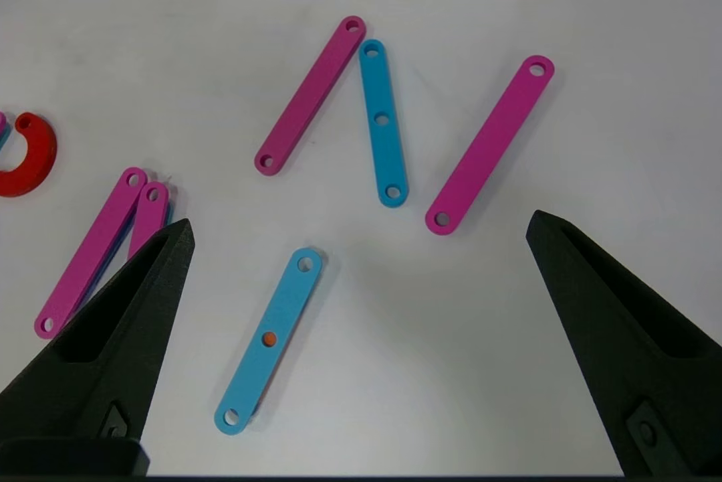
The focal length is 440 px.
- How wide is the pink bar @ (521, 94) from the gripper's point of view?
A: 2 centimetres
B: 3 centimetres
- A
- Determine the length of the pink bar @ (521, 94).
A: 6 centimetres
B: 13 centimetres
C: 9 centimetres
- B
